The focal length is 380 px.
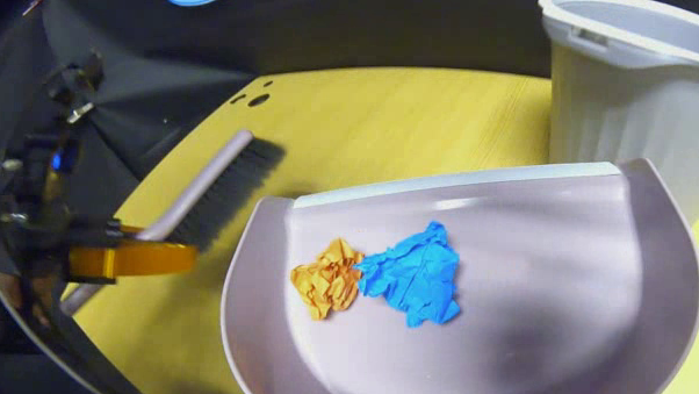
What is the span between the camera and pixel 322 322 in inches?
6.52

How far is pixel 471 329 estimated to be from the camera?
0.435ft

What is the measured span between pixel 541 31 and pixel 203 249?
0.59m

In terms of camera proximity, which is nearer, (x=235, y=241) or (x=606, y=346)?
(x=606, y=346)

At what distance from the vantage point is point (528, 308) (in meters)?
0.13

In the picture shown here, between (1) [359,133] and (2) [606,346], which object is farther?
(1) [359,133]

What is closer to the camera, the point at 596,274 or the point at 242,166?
the point at 596,274

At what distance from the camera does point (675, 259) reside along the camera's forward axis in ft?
0.32

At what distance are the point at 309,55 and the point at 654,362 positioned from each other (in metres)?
0.82

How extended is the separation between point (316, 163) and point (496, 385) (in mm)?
461

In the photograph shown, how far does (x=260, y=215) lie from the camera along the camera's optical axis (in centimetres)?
19.3

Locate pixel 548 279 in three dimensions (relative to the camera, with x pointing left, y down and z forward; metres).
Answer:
(-0.080, 0.035, 0.131)

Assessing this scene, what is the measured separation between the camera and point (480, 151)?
1.470ft

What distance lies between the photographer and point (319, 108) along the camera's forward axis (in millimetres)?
669

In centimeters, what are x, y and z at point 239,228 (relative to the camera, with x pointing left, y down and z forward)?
(15.1, 4.1, 49.6)

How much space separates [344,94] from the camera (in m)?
0.68

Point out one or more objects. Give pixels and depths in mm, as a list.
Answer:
- blue paper [412, 273]: 156 mm
- crumpled orange paper [326, 278]: 175 mm
- white ribbed garbage bin [650, 110]: 175 mm
- pale dustpan [512, 327]: 126 mm

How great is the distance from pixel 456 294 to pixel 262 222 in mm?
107
